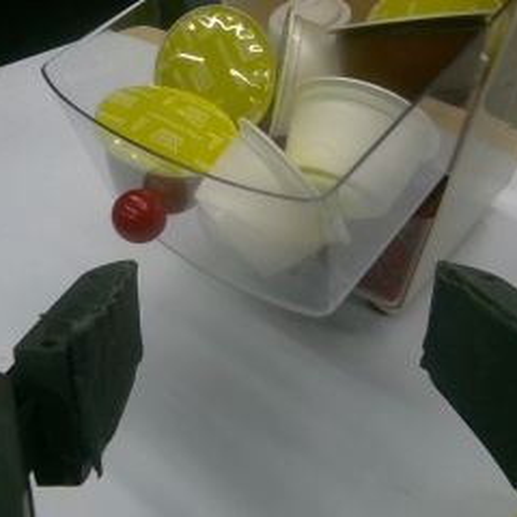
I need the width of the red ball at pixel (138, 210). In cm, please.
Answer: 1.7cm
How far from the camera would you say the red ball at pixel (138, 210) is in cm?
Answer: 14.5cm
